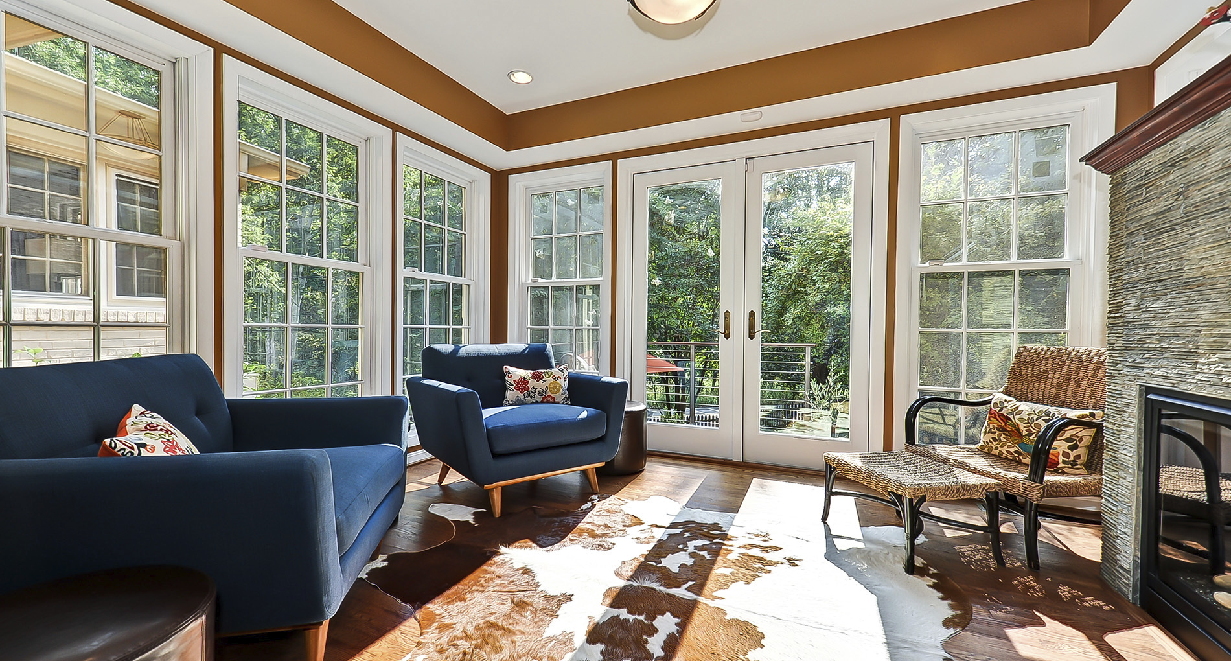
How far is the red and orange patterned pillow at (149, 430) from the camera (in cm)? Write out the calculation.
Endpoints: (98, 452), (198, 450)
Real size ≈ 29.0 cm
Apparent size = √((198 - 98)² + (452 - 450)²) = 100 px
Focal length ≈ 530 px
Depth = focal length × real size / apparent size = 530 × 29.0 / 100 = 153.7 cm
